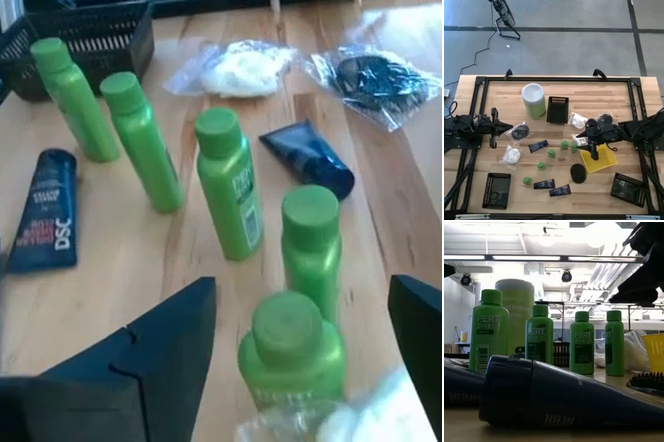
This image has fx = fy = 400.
Find the distance between the point at (10, 121) and the camera.
Answer:
About 43.0 centimeters
How far away does the dark navy tubes at (41, 227) sit from the point where this was shot?
Answer:
About 29.6 centimeters
Give the depth of the point at (202, 254) relative to the camera.
Answer:
About 26.9 centimeters
I'd like the distance from the camera to the point at (145, 54).
Answer:
About 43.6 centimeters
